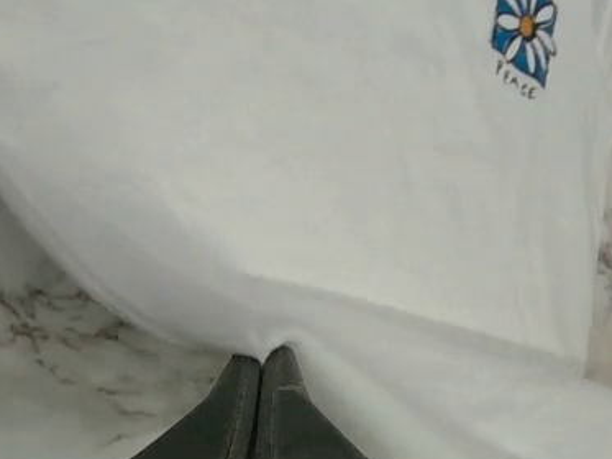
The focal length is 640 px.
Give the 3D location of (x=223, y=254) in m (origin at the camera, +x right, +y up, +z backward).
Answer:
(-0.037, -0.012, -0.287)

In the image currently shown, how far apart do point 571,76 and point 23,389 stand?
465 mm

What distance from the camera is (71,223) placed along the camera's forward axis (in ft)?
0.760

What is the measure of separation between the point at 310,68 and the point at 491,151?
0.535ft

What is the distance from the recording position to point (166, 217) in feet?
0.887

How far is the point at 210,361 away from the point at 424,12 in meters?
0.250

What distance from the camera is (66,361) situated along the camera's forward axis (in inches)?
9.80

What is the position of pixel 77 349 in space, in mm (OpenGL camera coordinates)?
(-92, -48, -252)

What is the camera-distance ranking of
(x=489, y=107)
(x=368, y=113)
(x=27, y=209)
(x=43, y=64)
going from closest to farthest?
(x=27, y=209), (x=43, y=64), (x=368, y=113), (x=489, y=107)

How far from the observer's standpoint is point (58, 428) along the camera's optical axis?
0.245 metres

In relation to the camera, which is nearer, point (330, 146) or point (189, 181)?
point (189, 181)

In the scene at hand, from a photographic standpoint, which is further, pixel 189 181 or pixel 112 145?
pixel 189 181

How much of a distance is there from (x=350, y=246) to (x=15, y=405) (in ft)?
0.604

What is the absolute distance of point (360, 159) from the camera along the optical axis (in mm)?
360

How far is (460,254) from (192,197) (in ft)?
0.647

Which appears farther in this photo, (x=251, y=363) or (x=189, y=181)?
(x=189, y=181)

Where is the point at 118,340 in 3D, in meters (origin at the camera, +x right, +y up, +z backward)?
(-0.078, -0.046, -0.264)

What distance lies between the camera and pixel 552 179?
49.5cm

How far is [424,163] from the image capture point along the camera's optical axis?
394mm

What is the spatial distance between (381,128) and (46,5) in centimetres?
18.9

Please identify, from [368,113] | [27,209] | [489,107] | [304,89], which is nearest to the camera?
[27,209]

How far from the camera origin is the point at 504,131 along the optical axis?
0.454m

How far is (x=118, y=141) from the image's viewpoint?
0.870 feet
